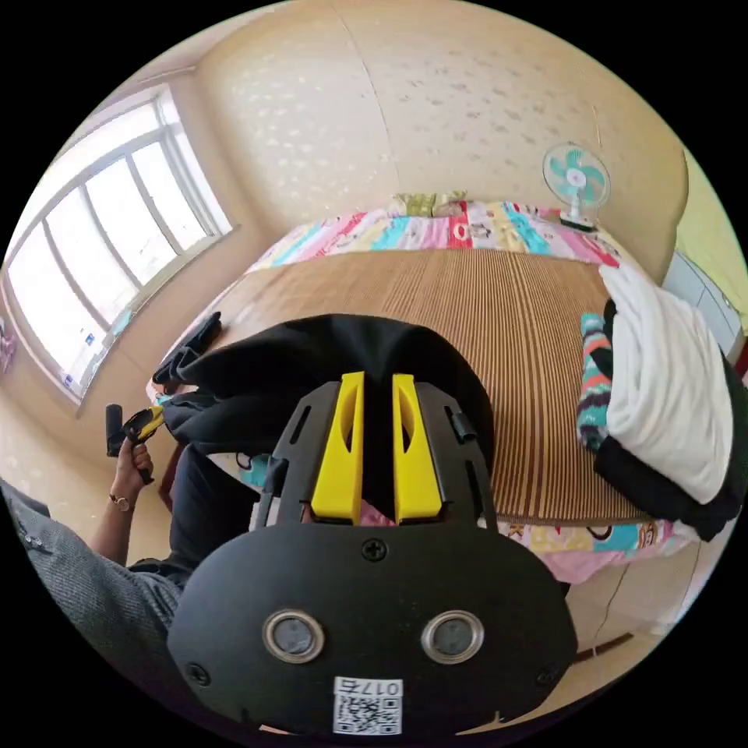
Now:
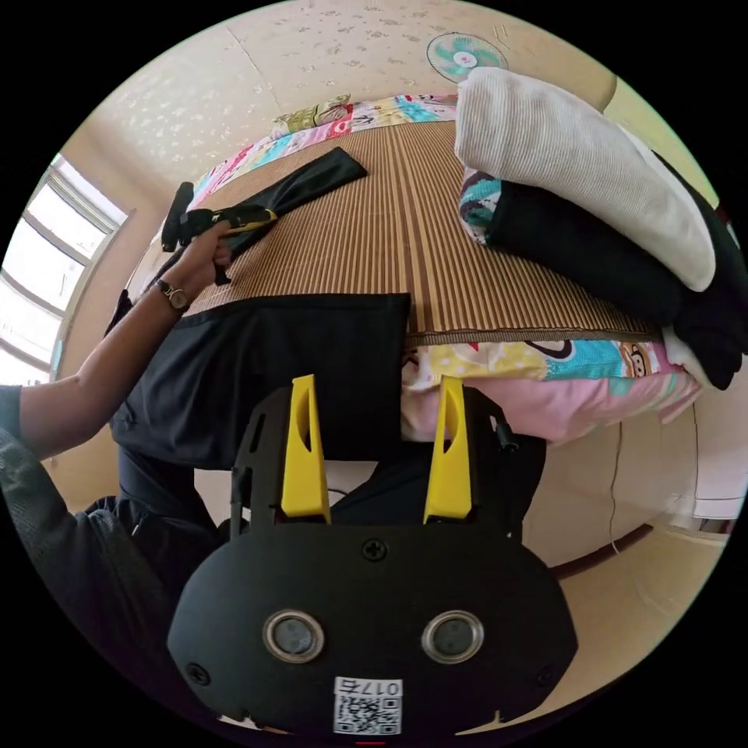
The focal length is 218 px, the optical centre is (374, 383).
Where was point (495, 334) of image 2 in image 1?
[572, 522]
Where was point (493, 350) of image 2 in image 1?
[568, 534]
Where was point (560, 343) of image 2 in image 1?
[605, 528]
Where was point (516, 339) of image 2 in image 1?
[582, 525]
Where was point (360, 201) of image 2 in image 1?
[498, 363]
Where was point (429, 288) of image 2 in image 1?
[542, 480]
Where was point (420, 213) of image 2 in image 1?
[545, 398]
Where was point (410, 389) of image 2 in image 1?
hidden
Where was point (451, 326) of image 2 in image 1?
[548, 514]
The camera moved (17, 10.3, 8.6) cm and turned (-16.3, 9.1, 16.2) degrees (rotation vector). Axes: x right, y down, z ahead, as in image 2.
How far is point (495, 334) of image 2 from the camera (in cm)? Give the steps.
Same point in image 1: (572, 522)
Lens distortion: too large to triangulate
Estimated depth ≈ 20.2 cm
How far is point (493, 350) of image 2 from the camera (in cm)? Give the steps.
Same point in image 1: (568, 534)
Lens distortion: too large to triangulate
Estimated depth ≈ 19.9 cm
